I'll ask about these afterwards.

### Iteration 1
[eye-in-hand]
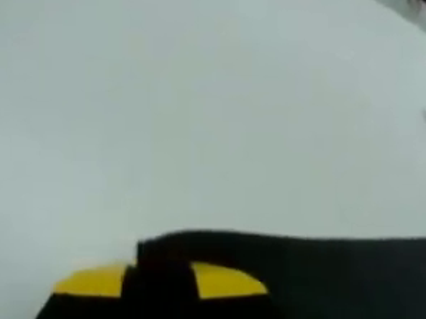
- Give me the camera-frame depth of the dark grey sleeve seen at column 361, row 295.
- 14.7 centimeters
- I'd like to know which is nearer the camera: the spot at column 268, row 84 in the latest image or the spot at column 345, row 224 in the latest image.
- the spot at column 345, row 224 in the latest image
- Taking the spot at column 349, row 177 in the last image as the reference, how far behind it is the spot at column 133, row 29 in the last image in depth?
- 3.8 centimeters

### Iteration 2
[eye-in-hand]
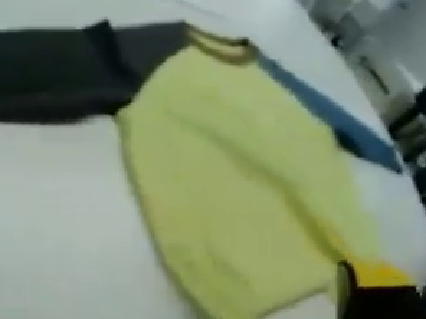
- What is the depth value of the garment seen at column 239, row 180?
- 30.3 centimeters

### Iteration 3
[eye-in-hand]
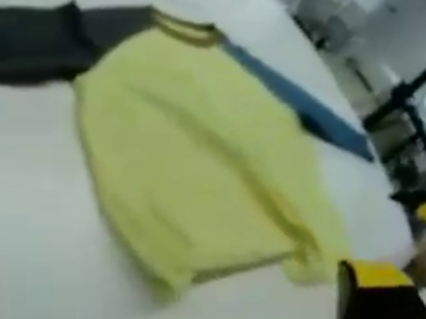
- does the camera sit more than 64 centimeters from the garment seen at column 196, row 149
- no
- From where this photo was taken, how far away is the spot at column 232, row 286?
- 26.1 centimeters
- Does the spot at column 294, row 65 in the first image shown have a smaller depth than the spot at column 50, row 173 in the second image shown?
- no

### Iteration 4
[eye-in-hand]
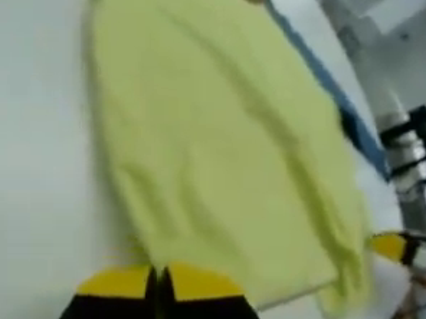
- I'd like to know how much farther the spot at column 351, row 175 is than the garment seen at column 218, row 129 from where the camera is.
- 17.7 centimeters
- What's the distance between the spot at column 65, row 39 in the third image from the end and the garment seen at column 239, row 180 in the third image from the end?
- 23.6 centimeters
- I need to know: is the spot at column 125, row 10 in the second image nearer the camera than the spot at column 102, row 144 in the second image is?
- no
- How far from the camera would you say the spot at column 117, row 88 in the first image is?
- 19.1 centimeters
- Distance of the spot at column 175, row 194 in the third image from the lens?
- 27.0 centimeters
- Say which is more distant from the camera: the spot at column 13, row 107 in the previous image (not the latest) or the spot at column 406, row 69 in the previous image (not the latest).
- the spot at column 406, row 69 in the previous image (not the latest)
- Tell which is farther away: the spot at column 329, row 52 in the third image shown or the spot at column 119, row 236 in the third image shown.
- the spot at column 329, row 52 in the third image shown
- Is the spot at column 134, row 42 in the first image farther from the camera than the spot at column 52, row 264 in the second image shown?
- yes
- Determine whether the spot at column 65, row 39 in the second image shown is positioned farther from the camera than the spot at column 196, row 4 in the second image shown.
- no
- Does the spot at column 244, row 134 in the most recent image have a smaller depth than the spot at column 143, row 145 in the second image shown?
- yes
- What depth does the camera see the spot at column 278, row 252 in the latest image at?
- 18.7 centimeters
